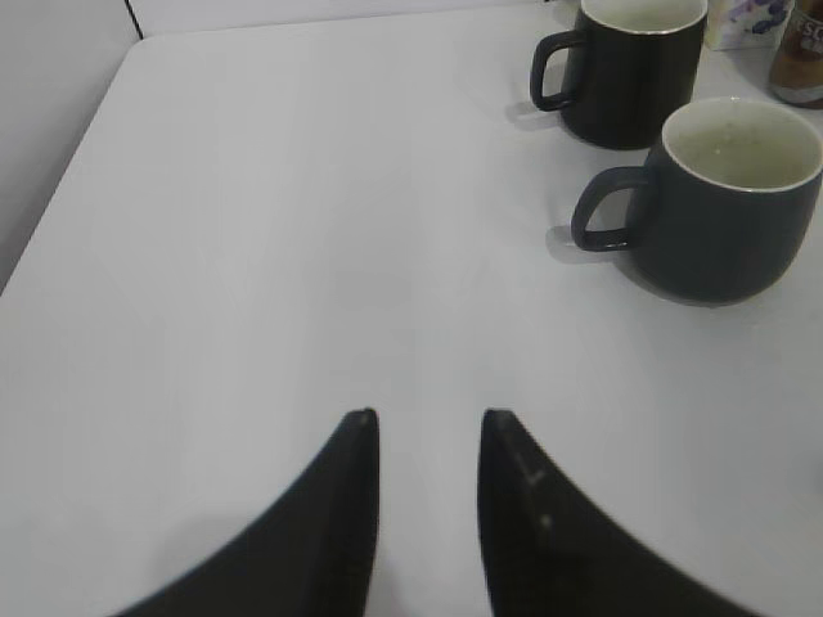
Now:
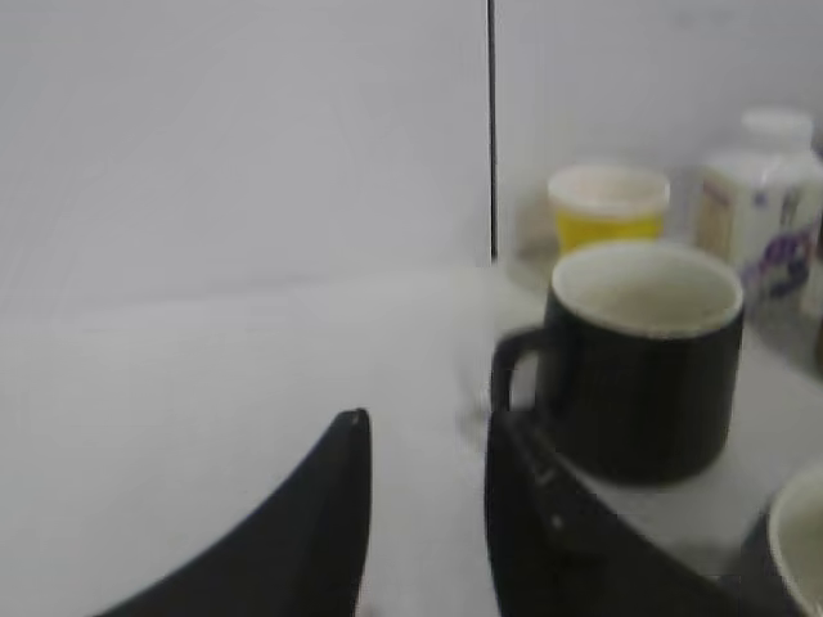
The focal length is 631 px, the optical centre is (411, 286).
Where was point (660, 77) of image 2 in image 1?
out of view
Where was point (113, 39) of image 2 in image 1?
out of view
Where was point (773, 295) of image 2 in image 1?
[755, 31]
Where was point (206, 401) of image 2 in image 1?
[331, 94]
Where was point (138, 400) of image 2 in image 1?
[284, 92]
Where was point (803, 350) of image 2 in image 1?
[762, 70]
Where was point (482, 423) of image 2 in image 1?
[523, 111]
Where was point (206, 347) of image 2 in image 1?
[323, 61]
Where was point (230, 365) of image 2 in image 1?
[344, 73]
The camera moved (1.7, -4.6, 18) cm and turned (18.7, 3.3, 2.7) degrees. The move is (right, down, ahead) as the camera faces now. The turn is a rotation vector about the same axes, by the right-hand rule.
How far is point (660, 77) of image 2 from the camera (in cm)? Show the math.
In image 1: out of view, so can't triangulate
Depth by eye ≈ 44.0 cm
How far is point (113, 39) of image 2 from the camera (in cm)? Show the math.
In image 1: out of view, so can't triangulate
Depth by eye ≈ 38.7 cm
